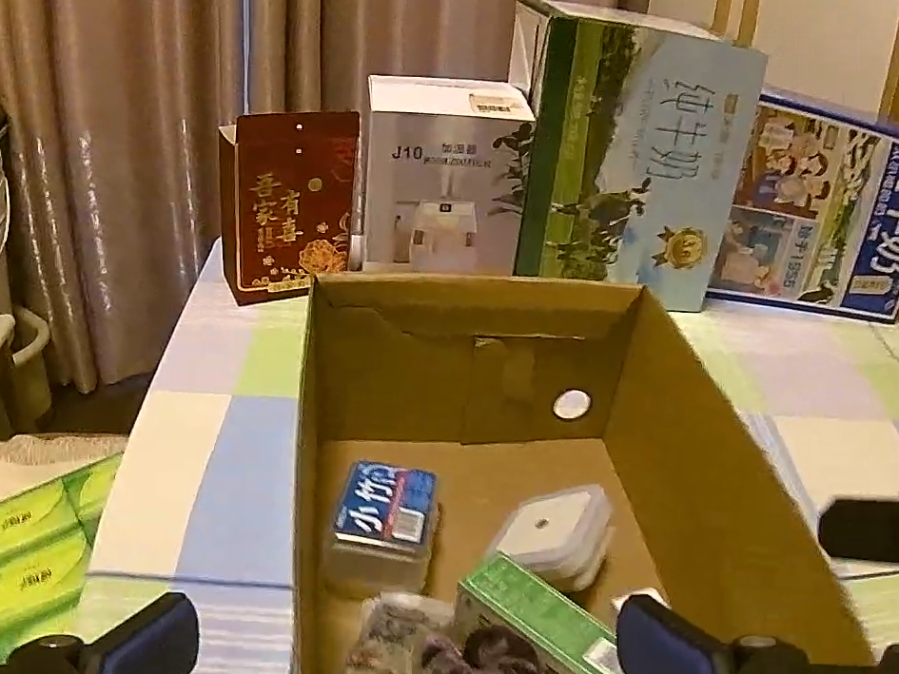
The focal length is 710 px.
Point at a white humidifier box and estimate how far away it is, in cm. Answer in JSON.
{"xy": [442, 178], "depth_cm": 56.1}
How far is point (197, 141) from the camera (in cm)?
140.8
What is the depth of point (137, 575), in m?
0.39
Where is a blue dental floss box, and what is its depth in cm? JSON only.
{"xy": [385, 515], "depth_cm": 37.8}
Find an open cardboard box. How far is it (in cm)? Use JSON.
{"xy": [713, 474], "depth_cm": 35.2}
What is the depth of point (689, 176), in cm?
57.1
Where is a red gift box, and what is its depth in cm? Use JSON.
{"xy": [293, 206], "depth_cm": 57.4}
